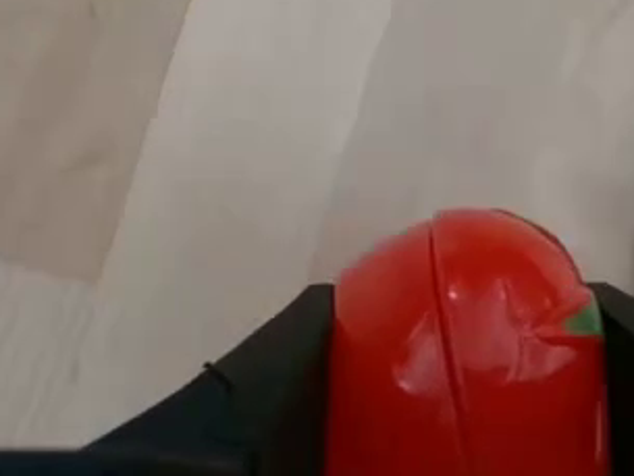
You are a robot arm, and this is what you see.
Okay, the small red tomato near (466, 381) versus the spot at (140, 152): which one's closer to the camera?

the small red tomato near (466, 381)

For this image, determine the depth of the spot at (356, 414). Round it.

~9 cm

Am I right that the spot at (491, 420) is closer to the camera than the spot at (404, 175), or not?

yes

